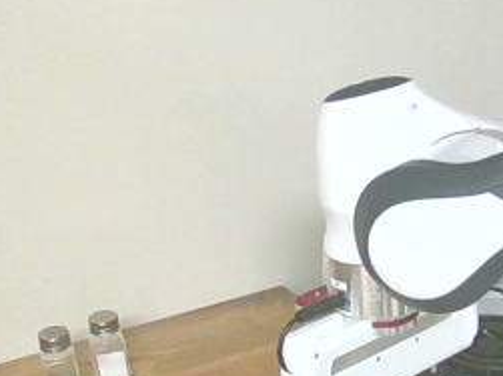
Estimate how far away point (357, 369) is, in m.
0.644
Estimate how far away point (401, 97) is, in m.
0.571
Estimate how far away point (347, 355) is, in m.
0.637
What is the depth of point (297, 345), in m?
0.615
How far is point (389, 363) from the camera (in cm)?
66.7
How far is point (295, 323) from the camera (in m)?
0.610
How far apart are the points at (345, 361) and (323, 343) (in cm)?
3.3
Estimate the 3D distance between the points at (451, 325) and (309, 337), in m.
0.151
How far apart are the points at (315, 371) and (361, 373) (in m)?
0.050
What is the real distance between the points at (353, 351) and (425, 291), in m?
0.162
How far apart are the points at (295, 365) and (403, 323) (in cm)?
9.5
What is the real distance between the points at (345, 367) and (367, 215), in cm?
17.5
